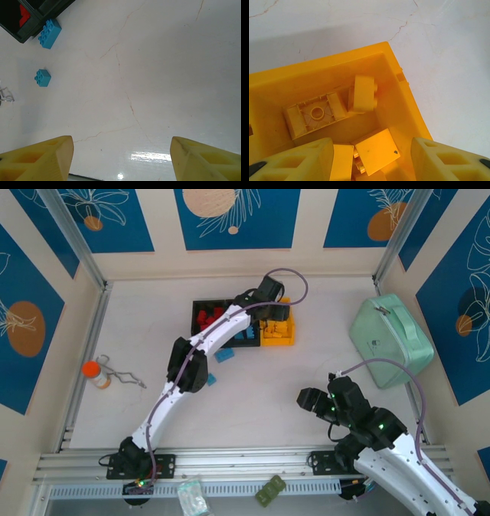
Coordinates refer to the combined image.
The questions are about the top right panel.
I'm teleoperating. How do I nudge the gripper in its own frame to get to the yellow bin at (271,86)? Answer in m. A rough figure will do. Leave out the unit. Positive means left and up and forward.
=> 0.07, 0.03, 0.02
